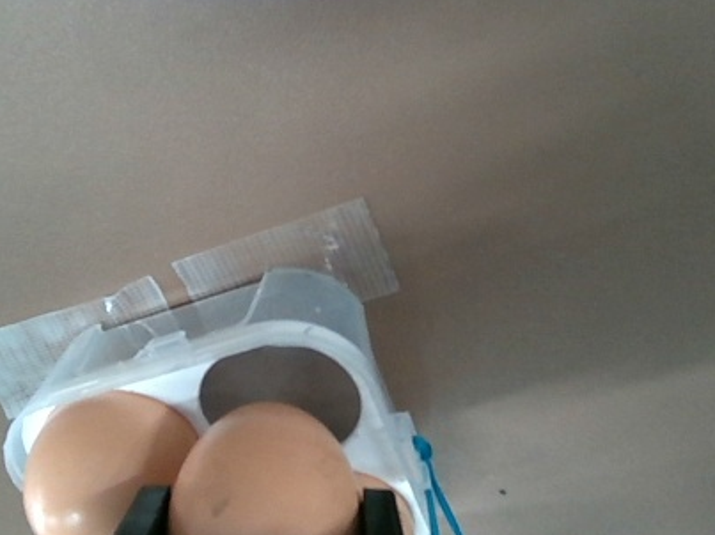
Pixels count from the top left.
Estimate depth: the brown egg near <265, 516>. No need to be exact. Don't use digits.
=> One hundred thirty-one millimetres
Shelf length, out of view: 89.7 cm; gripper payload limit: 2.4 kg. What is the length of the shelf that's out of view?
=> 89.7 cm
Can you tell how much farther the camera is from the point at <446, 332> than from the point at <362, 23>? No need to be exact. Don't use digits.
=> Forty-one millimetres
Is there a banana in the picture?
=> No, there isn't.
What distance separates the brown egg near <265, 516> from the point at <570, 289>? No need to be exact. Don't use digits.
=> One hundred ten millimetres
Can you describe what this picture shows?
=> Brown eggs sit in a clear and white plastic holder taped to a plain brown surface, with dark gripper fingertips around one egg and a blue cord at the side.
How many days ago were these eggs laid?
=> I can't tell from the photo when the eggs were laid.
